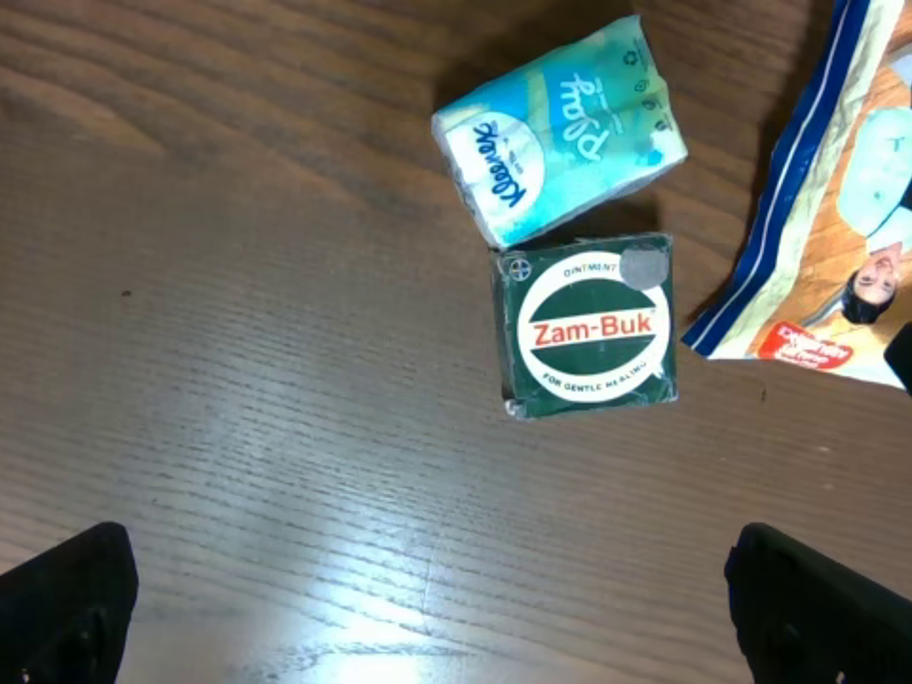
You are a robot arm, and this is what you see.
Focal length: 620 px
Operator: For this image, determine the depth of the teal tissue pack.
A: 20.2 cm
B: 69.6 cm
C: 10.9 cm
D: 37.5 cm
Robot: A
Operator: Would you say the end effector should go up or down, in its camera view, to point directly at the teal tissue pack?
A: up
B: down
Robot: A
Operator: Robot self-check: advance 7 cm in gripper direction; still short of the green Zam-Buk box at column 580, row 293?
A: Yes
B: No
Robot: A
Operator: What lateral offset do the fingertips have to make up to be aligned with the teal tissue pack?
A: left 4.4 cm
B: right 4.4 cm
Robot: B
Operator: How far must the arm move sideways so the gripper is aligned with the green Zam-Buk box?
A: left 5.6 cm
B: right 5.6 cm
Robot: B
